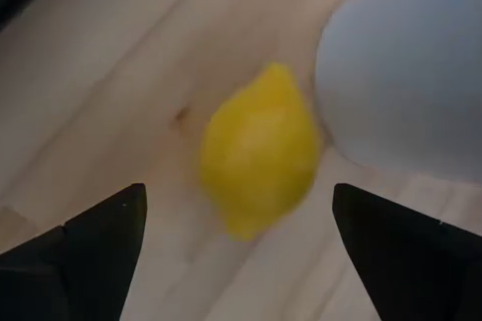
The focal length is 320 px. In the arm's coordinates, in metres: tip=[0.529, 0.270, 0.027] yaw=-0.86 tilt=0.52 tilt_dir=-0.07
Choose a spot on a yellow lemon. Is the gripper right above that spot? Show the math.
Yellow lemon: at (259, 152)
Going straight down, the gripper lands at: (233, 198)
Gap right in the image ≈ 0.009 m
Gap up in the image ≈ 0.016 m
Image right, in the arm's axes = (cos(yaw), sin(yaw)) = (cos(-0.86), sin(-0.86)) = (0.652, -0.758)
Image up, in the arm's axes = (-sin(yaw), cos(yaw)) = (0.758, 0.652)
Move = gap right · image right + gap up · image up = 0.009 · (0.652, -0.758) + 0.016 · (0.758, 0.652) = (0.018, 0.004) m
Target = tip + move = (0.529, 0.270) + (0.018, 0.004) = (0.547, 0.274) m
Distance to move = √(0.018² + 0.004²) = 0.018 m
Lined up (within 0.02 m)? 0.018 < 0.02, so yes
